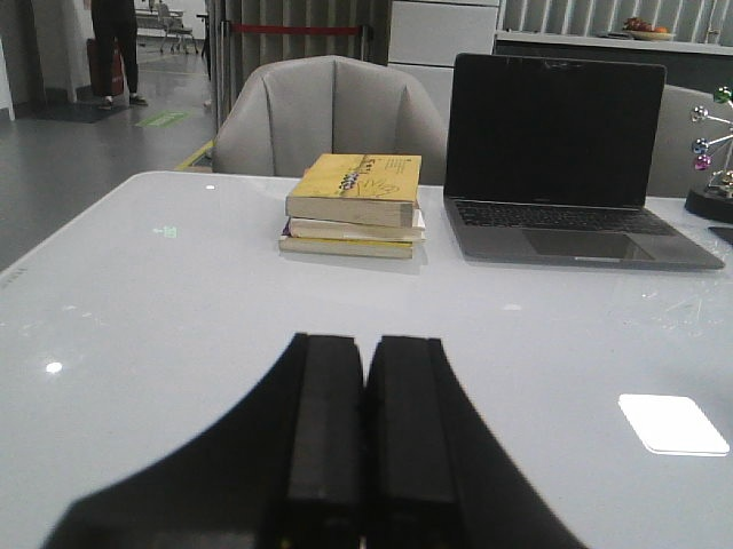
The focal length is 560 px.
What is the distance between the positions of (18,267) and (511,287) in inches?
19.78

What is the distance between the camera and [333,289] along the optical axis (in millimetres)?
563

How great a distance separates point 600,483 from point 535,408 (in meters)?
0.071

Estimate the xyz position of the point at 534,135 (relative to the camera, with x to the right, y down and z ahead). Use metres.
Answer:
(0.240, -0.164, 0.811)

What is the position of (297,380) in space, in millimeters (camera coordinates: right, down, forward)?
(-12, 23, 98)

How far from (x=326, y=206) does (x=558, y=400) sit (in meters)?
0.323

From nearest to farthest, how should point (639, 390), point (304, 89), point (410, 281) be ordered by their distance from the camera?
point (639, 390), point (410, 281), point (304, 89)

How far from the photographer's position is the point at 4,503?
310 millimetres

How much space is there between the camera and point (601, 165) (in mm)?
824

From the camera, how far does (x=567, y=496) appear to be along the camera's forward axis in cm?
33.6

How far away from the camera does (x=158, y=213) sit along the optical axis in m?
0.732

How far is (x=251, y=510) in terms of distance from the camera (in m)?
0.064

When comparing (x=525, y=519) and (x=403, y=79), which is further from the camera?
(x=403, y=79)

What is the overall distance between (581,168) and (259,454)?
0.830 meters

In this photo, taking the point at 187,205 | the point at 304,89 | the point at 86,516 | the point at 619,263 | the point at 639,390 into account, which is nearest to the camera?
the point at 86,516

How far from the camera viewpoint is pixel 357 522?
70 mm

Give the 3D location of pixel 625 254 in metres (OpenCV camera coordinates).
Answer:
(0.304, 0.006, 0.665)

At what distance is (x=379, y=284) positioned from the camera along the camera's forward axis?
57.9 cm

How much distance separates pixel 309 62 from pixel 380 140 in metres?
0.215

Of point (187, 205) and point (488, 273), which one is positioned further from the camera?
point (187, 205)

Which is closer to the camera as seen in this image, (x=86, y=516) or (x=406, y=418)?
(x=86, y=516)

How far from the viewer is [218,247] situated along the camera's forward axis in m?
0.644

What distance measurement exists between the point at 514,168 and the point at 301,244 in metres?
0.362
